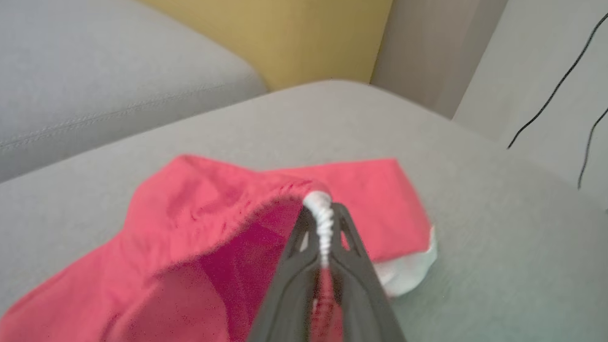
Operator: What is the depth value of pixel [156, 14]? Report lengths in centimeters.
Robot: 77.3 cm.
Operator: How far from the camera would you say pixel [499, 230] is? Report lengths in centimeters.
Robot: 30.4 cm or so.
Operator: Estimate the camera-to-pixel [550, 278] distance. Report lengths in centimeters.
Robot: Estimated at 26.4 cm.
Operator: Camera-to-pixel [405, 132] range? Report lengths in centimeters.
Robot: 44.2 cm, roughly.
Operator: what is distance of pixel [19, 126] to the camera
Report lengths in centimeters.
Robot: I'd say 38.8 cm.
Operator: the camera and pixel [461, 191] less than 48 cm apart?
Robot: yes
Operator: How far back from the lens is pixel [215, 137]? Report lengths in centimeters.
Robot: The camera is 36.6 cm from pixel [215, 137].
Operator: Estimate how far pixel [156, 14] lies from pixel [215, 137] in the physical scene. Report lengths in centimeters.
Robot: roughly 59.5 cm
